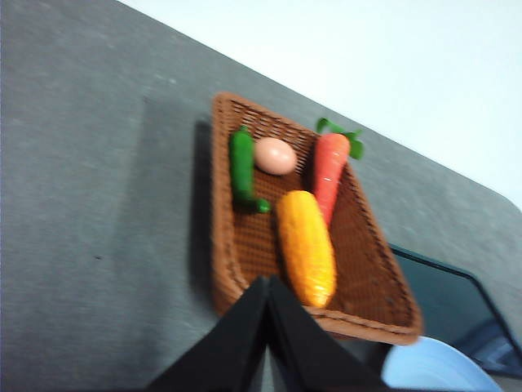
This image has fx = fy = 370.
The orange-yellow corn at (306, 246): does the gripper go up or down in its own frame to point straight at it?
It's down.
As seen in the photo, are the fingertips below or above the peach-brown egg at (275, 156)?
The fingertips appear below the peach-brown egg at (275, 156) in the photo.
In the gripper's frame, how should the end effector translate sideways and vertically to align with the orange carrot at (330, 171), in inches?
Shift 3.0in right and 2.3in down.
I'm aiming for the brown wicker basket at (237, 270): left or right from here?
Left, I think.
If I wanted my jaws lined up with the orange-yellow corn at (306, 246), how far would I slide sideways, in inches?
From here, 1.3in right.
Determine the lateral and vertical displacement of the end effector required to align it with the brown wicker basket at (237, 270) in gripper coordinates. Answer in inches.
You'd move 0.8in left and 2.6in down.
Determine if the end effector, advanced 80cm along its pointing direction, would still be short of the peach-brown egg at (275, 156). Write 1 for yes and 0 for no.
0
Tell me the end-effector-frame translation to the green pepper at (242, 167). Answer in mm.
The gripper should go 28mm left, 39mm down and 278mm forward.
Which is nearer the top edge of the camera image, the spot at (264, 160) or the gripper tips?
The spot at (264, 160) is nearer the top of the camera image than the gripper tips.
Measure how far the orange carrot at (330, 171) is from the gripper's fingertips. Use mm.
It measures 343mm.
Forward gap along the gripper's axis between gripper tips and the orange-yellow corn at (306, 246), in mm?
About 192mm, forward only.
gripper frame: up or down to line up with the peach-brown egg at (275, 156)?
Shift down.
